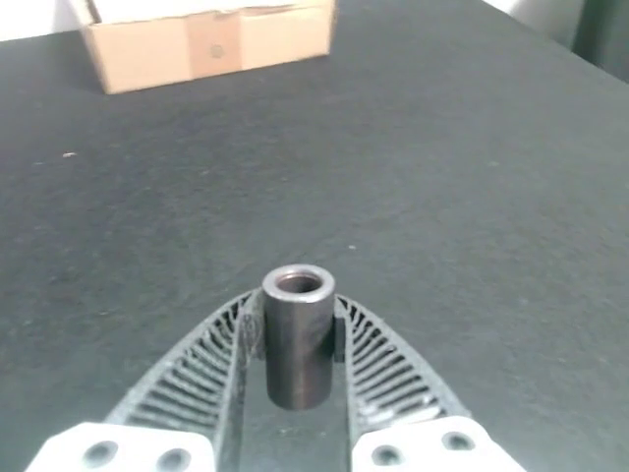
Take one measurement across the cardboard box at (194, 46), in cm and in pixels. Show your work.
Real size ≈ 19.3 cm
Edge pixels: (86, 46), (330, 46)
Size in the image = 330 − 86 = 244 px
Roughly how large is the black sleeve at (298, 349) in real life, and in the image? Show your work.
Real size ≈ 4.1 cm
Edge pixels: (298, 265), (298, 409)
Size in the image = 409 − 265 = 144 px
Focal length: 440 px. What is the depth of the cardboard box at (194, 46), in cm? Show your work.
Distance from the camera = focal length × real size ÷ size in the image = 440 × 19.3 ÷ 244 = 34.8 cm
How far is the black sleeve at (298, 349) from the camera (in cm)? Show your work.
Distance from the camera = focal length × real size ÷ size in the image = 440 × 4.1 ÷ 144 = 12.5 cm
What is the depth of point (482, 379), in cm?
21.2
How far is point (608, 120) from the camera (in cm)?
36.1
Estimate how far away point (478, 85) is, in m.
0.381
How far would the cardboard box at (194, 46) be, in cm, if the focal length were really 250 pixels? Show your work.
Distance from the camera = focal length × real size ÷ size in the image = 250 × 19.3 ÷ 244 = 19.8 cm
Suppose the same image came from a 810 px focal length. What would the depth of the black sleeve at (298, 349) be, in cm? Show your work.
Distance from the camera = focal length × real size ÷ size in the image = 810 × 4.1 ÷ 144 = 23.1 cm
